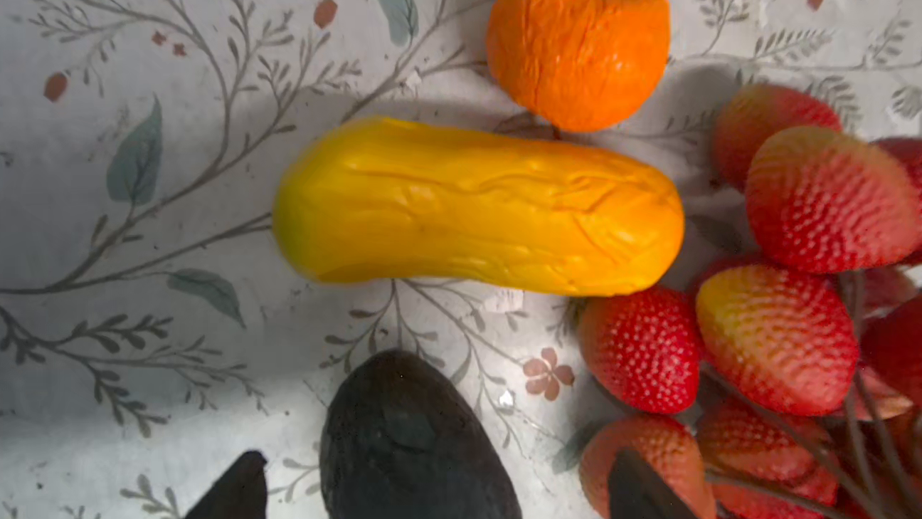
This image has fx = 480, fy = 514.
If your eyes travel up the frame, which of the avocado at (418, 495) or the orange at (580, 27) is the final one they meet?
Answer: the orange
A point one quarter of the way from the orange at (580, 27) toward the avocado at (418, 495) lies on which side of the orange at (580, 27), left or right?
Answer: left
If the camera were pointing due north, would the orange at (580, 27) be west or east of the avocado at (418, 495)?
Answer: east
